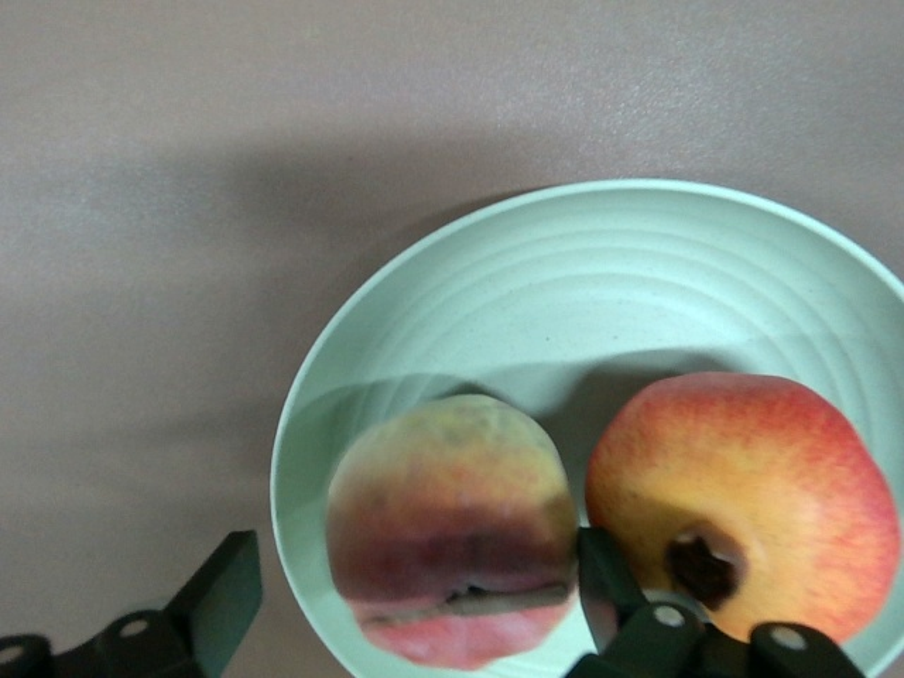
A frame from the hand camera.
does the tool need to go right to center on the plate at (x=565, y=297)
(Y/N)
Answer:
Y
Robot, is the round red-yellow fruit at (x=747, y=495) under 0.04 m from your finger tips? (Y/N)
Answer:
N
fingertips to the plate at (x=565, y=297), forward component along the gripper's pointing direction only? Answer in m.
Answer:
0.023 m
